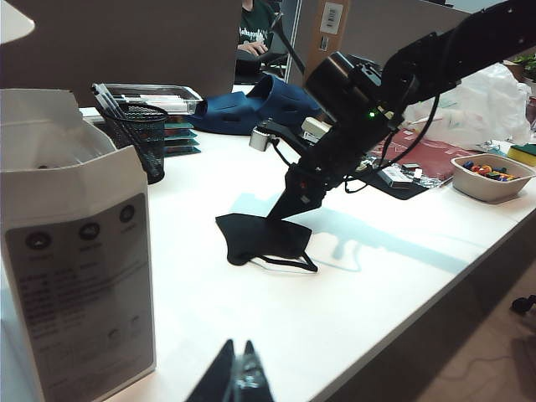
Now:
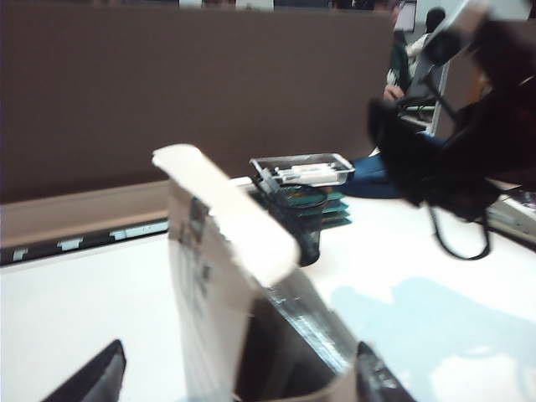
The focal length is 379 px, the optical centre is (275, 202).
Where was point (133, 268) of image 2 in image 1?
out of view
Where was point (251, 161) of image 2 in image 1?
[94, 85]
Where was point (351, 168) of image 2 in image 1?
[200, 99]
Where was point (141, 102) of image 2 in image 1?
out of view
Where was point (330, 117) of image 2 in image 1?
[184, 53]
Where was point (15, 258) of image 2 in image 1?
out of view
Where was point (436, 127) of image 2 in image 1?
[288, 78]
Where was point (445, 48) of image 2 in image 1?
moved
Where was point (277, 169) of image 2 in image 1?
[123, 96]
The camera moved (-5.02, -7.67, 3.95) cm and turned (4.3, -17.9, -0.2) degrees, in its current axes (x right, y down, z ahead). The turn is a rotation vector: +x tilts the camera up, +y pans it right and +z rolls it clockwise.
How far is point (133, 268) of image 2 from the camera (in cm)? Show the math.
In image 1: out of view, so can't triangulate
Estimated depth ≈ 55.0 cm
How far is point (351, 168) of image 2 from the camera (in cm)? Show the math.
In image 1: (200, 99)
Lens distortion: small
Corrected for the turn = (200, 99) rotated by (-4.3, 17.9, 0.2) degrees = (320, 130)
Parallax in y = 130 - 168 = -38 px
Pixels from centre = 130 - 202 = -72 px
Depth = (focal length * move down - pixels from centre * move ahead) / parallax = (379 * (-7.67) - (-72) * 3.95) / (-38) = (-2906.93 - (-284.4)) / (-38) = -2622.53 / (-38) = 69.0 cm
